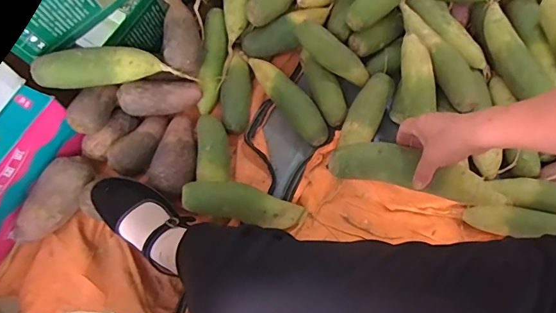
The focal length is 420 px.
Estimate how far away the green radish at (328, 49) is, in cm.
78.0
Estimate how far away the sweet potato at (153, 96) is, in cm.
77.0
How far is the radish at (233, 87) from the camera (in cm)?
81.2
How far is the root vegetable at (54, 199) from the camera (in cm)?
73.0
